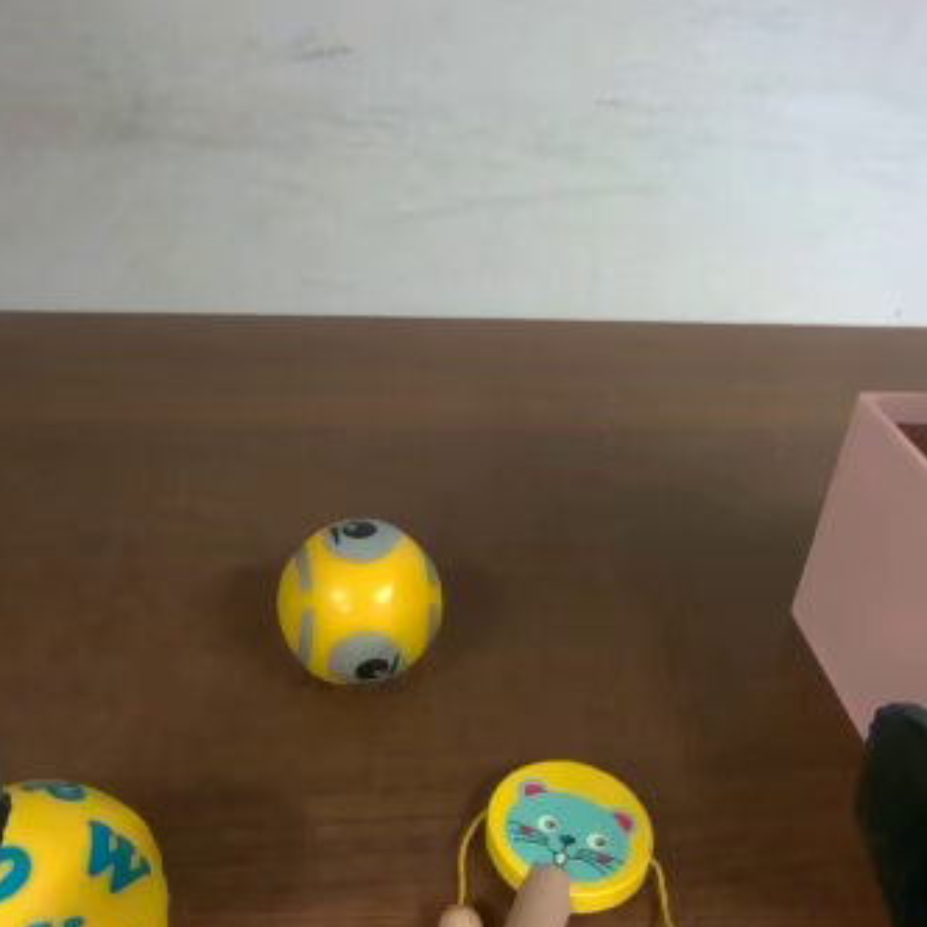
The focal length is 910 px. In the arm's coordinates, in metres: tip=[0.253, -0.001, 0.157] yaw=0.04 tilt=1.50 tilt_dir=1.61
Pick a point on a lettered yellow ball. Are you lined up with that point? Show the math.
Lettered yellow ball: at (79, 886)
Going straight down, the gripper lands: below the picture
Offset right in the picture ≈ -0.072 m
Offset up in the picture ≈ 0.055 m
Picture right, in the arm's axes = (cos(yaw), sin(yaw)) = (cos(0.04), sin(0.04)) = (0.999, 0.040)
Picture up, in the arm's axes = (-sin(yaw), cos(yaw)) = (-0.040, 0.999)
Move = offset right × picture right + offset up × picture up = -0.072 × (0.999, 0.040) + 0.055 × (-0.040, 0.999) = (-0.074, 0.052) m
Target = tip + move = (0.253, -0.001) + (-0.074, 0.052) = (0.179, 0.051) m
Length of the move = √((-0.074)² + 0.052²) = 0.090 m
Lined up (within 0.02 m)? 0.090 ≥ 0.02, so no
